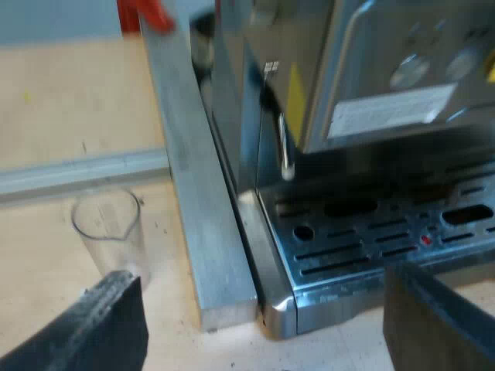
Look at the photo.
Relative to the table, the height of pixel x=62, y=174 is 2.2 cm.
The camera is 43.0 cm above the table.
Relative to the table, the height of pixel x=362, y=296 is 4.7 cm.
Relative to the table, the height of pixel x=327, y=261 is 5.7 cm.
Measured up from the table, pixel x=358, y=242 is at 5.6 cm.
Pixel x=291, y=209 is 5.7 cm above the table.
